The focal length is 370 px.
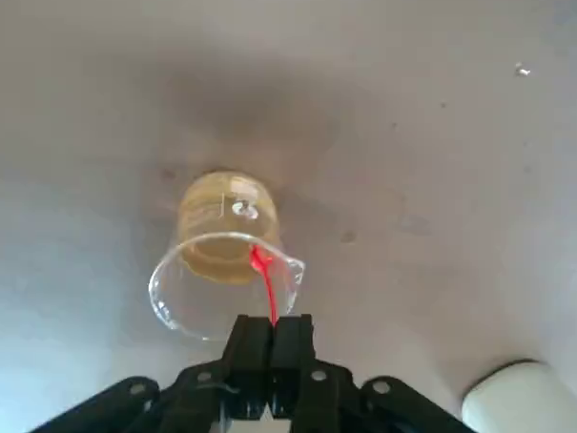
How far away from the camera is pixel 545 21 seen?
9.35 inches

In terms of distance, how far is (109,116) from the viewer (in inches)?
9.51

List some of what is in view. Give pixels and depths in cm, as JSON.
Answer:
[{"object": "orange-amber solution", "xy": [222, 226], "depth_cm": 19.3}, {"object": "measuring cup", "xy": [222, 271], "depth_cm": 25.7}]

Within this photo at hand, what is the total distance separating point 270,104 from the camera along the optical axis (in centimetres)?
24.7

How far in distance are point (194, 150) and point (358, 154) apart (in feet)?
0.385

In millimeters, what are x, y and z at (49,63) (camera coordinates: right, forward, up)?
(-144, 224, 92)

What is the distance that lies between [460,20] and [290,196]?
6.41 inches

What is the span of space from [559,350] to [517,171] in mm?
255

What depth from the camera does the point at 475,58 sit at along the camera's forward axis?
245 mm

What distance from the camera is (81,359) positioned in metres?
0.343

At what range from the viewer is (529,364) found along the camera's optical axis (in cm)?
40.6

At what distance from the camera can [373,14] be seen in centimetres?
22.6

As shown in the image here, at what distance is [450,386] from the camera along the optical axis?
42.1cm

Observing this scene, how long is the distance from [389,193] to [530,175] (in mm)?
118

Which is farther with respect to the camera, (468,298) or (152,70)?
(468,298)

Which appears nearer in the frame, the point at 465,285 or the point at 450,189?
the point at 450,189

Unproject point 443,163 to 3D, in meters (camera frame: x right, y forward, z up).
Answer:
(0.120, 0.281, 0.041)

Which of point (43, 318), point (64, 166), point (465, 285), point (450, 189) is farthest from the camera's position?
point (465, 285)
